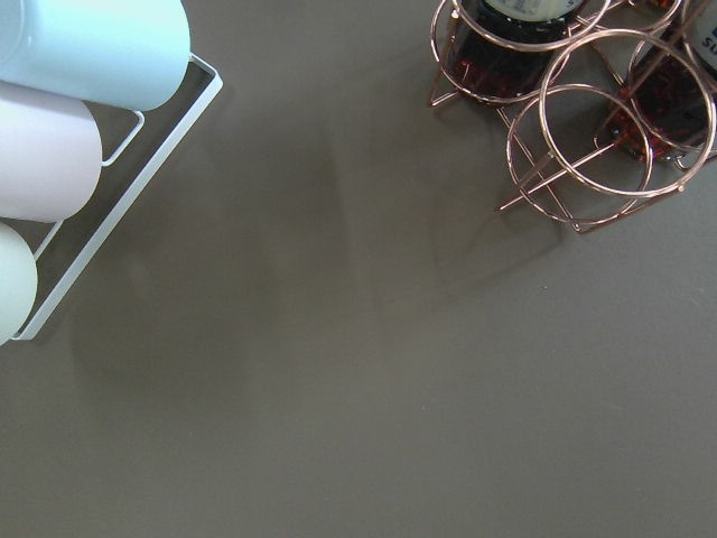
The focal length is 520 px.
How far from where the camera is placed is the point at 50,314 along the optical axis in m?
0.35

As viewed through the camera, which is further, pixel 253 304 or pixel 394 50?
pixel 394 50

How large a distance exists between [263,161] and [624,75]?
0.27 metres

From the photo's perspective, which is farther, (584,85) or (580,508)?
(584,85)

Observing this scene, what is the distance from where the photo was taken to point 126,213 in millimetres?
367

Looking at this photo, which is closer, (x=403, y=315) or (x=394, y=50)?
(x=403, y=315)

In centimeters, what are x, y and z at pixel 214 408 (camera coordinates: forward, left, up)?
(35.0, 9.7, -9.2)

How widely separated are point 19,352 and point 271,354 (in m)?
0.17

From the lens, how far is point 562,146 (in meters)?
0.37

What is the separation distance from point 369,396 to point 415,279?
85mm

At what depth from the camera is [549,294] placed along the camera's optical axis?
14.23 inches

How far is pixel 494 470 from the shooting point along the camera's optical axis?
34.6 cm

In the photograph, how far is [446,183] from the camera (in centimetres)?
37.1

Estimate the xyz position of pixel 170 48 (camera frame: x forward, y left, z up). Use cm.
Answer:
(27.2, 9.8, 11.7)

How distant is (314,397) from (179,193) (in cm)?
17.1

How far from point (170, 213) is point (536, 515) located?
0.32m

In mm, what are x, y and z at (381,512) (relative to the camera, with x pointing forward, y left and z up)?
(343, -15, -158)

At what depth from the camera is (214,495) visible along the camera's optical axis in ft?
1.13

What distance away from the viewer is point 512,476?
1.135 ft

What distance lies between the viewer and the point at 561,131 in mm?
375

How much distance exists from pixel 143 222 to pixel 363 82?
186 mm
